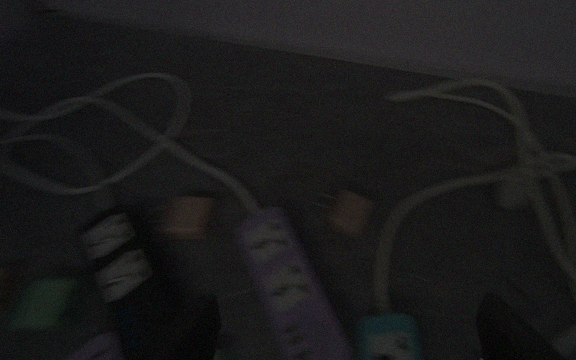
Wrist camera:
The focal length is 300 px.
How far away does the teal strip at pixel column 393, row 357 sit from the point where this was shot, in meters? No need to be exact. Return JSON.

{"answer_m": 0.27}

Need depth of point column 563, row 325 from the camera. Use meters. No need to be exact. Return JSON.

{"answer_m": 0.27}

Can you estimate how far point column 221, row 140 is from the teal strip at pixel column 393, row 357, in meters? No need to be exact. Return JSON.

{"answer_m": 0.32}

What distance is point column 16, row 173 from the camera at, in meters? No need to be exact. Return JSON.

{"answer_m": 0.48}

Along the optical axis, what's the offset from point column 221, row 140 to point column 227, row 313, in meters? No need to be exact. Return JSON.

{"answer_m": -0.11}

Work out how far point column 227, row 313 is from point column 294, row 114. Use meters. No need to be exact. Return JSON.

{"answer_m": 0.25}

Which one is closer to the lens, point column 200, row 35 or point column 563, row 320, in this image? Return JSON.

{"answer": "point column 563, row 320"}

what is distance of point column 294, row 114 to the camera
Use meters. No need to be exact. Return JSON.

{"answer_m": 0.45}

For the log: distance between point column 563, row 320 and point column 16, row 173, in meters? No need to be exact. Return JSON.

{"answer_m": 0.67}

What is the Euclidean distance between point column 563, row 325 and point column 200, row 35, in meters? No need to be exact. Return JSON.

{"answer_m": 0.65}

